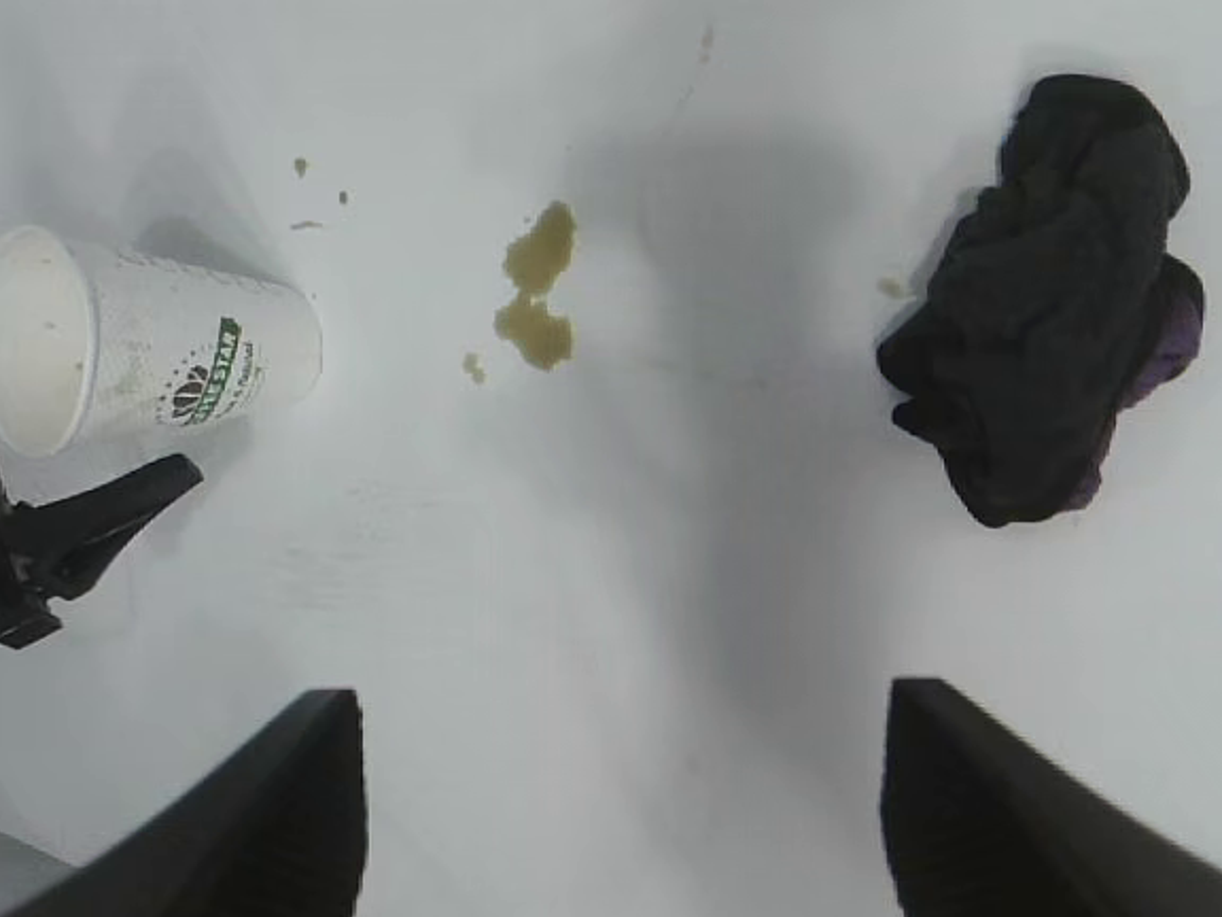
Of the rag and the stain, the one in front from the camera's view is the rag.
A gripper closing on the rag needs an opening of about 6.6cm.
